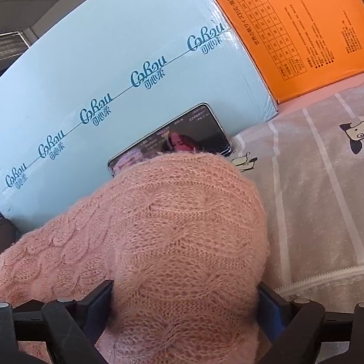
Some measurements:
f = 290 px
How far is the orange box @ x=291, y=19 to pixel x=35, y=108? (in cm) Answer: 38.8 cm
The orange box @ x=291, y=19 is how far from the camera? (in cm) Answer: 36.1 cm
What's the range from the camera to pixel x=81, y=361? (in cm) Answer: 5.7 cm
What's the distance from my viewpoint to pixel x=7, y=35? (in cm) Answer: 332.0 cm
